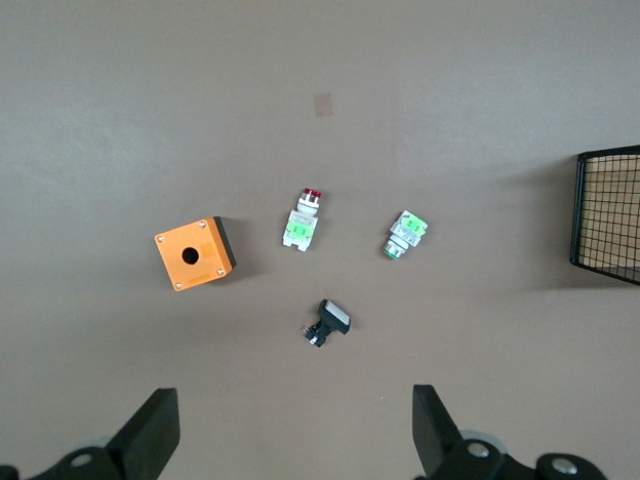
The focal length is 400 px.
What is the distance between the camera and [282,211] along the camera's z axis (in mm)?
554

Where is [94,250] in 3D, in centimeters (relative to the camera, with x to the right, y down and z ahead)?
(-32.1, 1.5, 56.5)

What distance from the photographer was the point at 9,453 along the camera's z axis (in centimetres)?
61.2

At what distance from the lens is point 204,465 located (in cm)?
61.3

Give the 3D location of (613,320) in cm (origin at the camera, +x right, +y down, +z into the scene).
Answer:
(43.0, 11.8, 57.1)

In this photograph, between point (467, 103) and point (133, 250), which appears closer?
point (467, 103)

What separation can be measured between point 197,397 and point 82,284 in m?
0.236

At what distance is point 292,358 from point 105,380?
0.937ft

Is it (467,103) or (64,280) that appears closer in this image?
(467,103)

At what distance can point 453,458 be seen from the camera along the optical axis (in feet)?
0.334

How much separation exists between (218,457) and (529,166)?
62.9 cm

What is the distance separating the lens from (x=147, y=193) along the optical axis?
0.552 metres

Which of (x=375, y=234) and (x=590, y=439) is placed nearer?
(x=375, y=234)

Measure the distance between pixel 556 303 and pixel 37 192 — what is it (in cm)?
75.4

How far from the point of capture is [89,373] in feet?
1.942

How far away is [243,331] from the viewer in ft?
1.903

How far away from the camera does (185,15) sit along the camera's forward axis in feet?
1.701

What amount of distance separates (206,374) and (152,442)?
1.631 ft

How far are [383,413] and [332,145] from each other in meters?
0.404

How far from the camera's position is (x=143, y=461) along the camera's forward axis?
0.393 feet

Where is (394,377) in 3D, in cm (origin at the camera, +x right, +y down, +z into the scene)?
(11.1, 20.6, 58.8)
